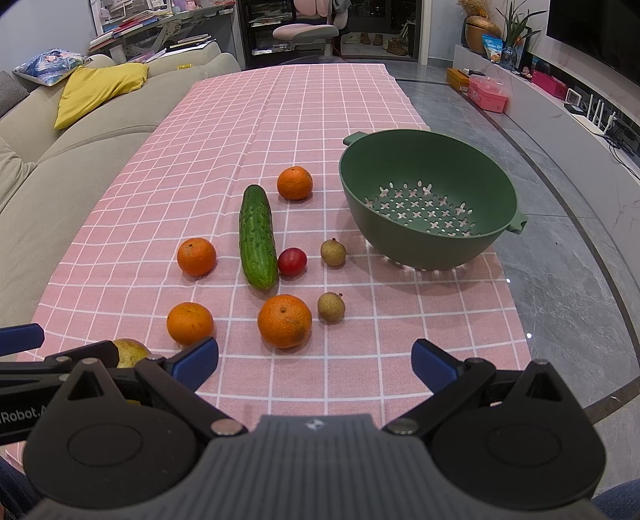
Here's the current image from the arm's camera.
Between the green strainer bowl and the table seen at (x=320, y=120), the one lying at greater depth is the table.
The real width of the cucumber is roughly 3.7 centimeters.
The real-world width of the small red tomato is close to 3.0 centimeters.
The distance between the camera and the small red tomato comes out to 30.2 centimeters.
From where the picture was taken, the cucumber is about 30.2 centimeters away.
